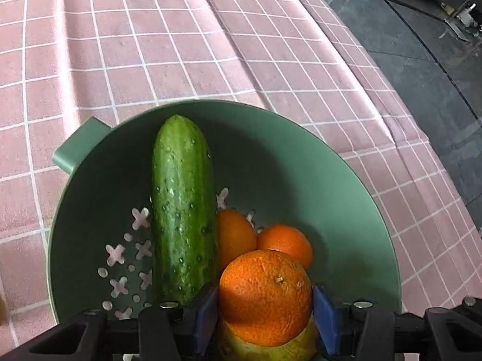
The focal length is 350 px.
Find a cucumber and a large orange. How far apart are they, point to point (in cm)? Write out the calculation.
Cucumber: pixel (183, 193), depth ≈ 17.5 cm
Large orange: pixel (263, 287), depth ≈ 14.2 cm
Gap in the image plane ≈ 5.8 cm
Depth gap = 17.5 − 14.2 = 3.3 cm
Distance = √(gap in the image plane² + depth gap²) = √(5.8² + 3.3²) = 6.7 cm
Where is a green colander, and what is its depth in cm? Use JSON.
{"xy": [279, 174], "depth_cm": 24.5}
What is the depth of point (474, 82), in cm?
211.4
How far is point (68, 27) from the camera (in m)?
0.265
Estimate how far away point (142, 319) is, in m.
0.096
